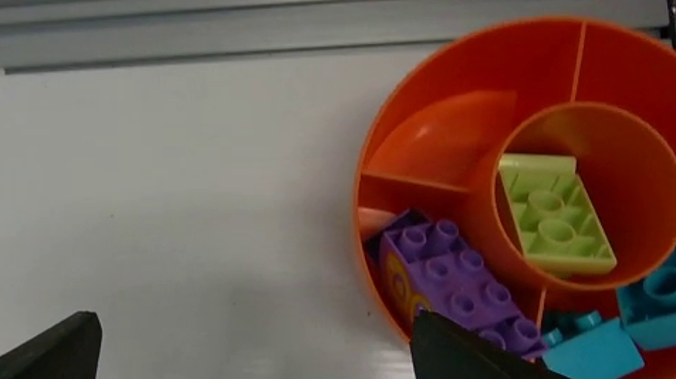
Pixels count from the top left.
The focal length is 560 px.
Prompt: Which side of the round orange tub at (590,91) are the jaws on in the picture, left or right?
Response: left

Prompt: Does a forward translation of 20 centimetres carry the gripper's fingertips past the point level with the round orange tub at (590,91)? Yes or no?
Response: yes

